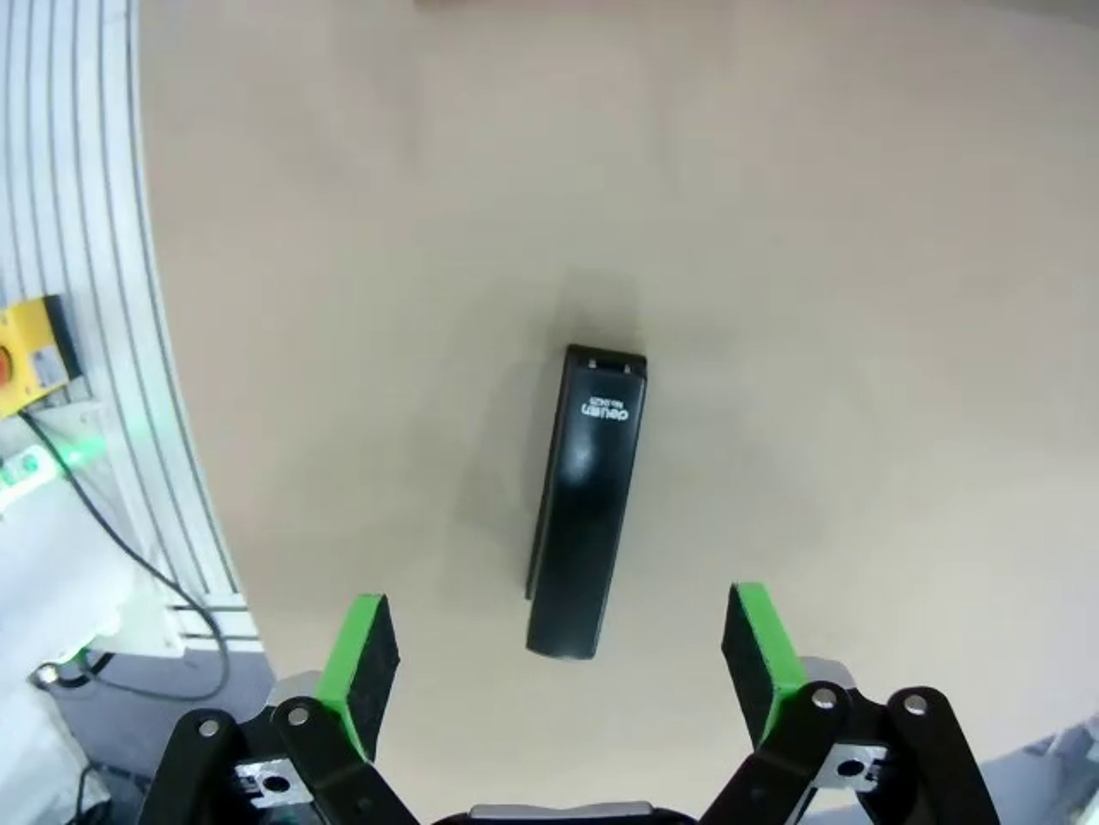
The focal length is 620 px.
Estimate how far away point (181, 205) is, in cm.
23.2
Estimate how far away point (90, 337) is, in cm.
38.8
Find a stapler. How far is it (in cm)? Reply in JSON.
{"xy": [588, 525], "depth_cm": 22.3}
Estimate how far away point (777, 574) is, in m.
0.278
